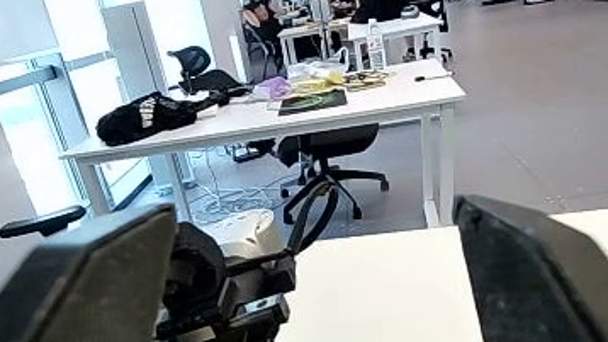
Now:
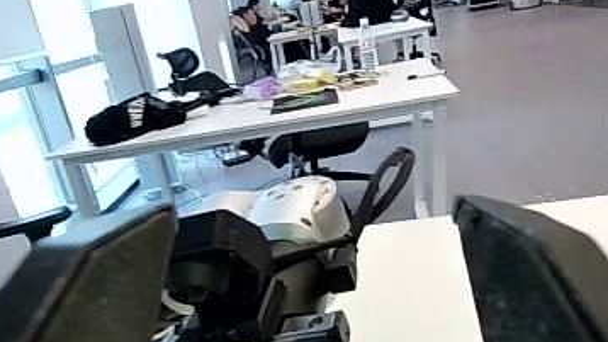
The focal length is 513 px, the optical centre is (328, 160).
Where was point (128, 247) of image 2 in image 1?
on the gripper
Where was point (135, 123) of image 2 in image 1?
[145, 123]
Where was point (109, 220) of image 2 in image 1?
on the gripper
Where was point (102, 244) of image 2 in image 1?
on the gripper
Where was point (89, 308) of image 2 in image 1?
on the gripper
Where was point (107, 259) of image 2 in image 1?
on the gripper
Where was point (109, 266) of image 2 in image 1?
on the gripper
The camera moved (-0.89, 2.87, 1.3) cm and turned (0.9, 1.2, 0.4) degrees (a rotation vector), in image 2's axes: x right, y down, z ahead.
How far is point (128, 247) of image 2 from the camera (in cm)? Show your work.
Match in image 1: it moves with the camera, so can't triangulate
Estimated depth ≈ 8.0 cm
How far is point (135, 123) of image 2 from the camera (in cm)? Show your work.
Match in image 1: (145, 123)
Lens distortion: small
With the camera's turn undone = (145, 123) rotated by (-0.9, -1.2, -0.4) degrees = (133, 132)
Shift in y = 132 − 123 = 9 px, too small to triangulate
Estimated depth ≈ 158.4 cm
